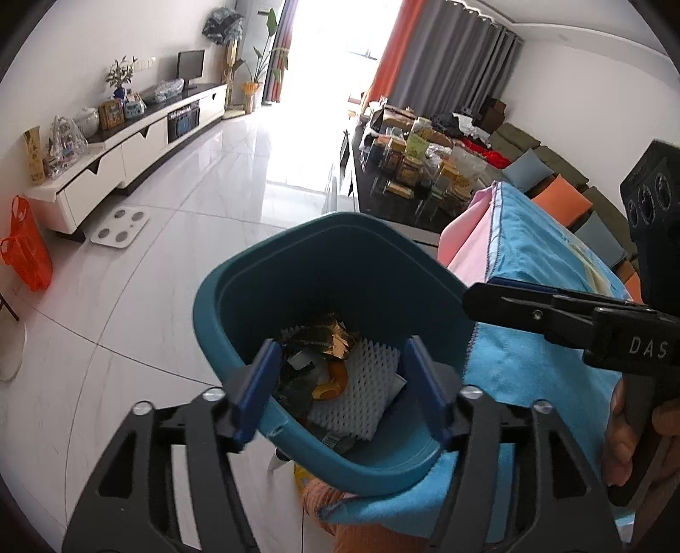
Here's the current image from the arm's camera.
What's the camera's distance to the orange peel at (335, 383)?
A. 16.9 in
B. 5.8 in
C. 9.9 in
C
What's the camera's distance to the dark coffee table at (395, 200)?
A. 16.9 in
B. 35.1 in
B
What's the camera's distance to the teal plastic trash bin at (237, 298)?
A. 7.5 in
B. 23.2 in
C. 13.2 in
A
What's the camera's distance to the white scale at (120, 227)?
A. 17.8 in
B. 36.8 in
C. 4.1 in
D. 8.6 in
B
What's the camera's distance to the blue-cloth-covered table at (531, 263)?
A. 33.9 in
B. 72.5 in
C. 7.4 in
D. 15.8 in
C
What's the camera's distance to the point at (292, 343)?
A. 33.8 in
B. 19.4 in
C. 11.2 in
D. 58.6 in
C
